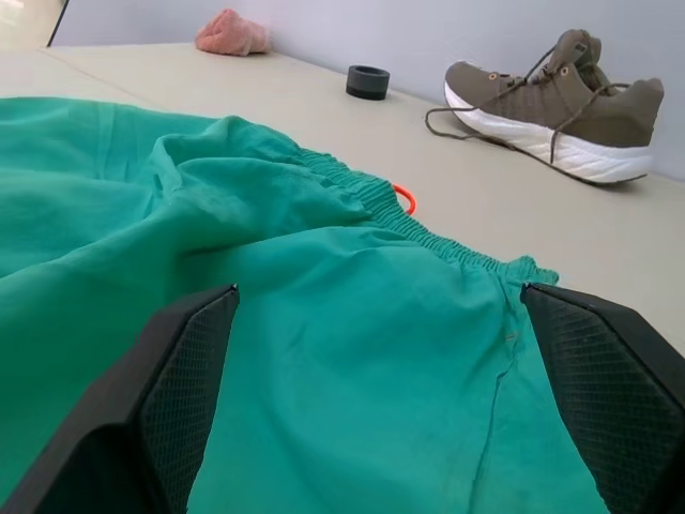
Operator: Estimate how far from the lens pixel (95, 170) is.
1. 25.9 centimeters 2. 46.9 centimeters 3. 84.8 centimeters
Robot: 1
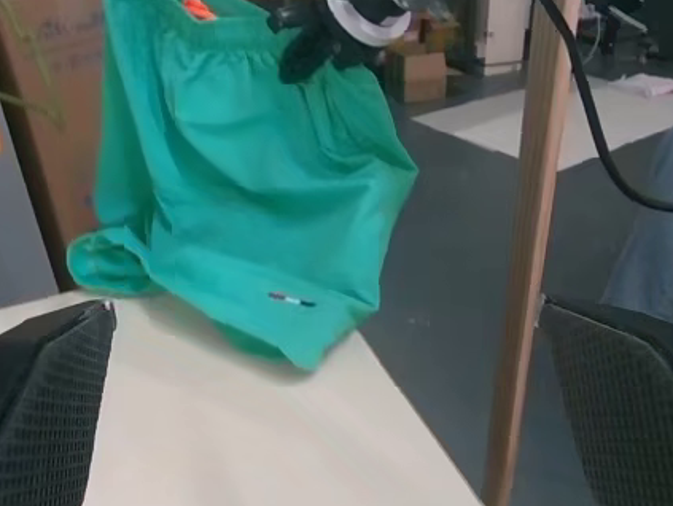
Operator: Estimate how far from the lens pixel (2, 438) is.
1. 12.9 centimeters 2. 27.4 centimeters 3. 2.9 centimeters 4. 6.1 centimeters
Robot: 4
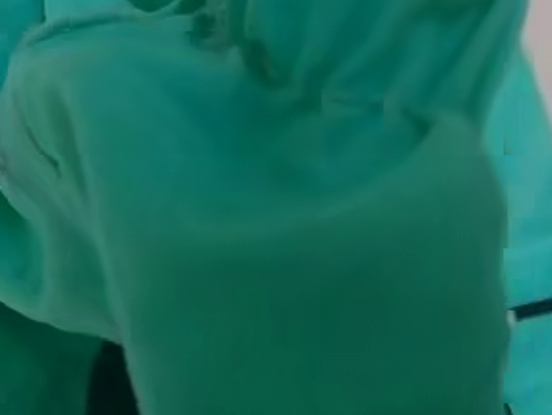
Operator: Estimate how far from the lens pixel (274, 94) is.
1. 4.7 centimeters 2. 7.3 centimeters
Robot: 2
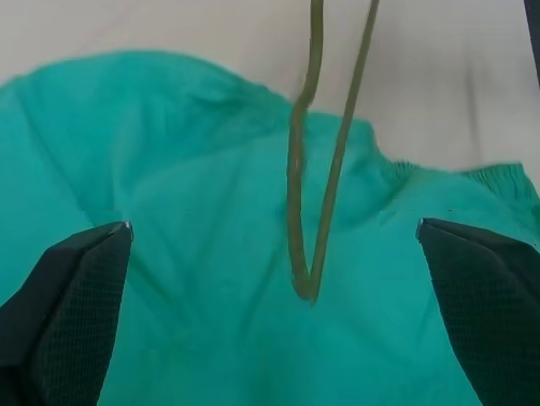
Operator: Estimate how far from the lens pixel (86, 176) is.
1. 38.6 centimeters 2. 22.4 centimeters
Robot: 2
